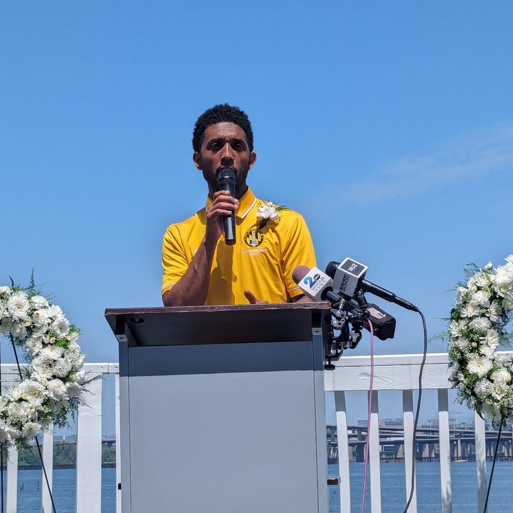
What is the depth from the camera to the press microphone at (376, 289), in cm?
270.5
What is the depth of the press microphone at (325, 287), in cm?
272.9
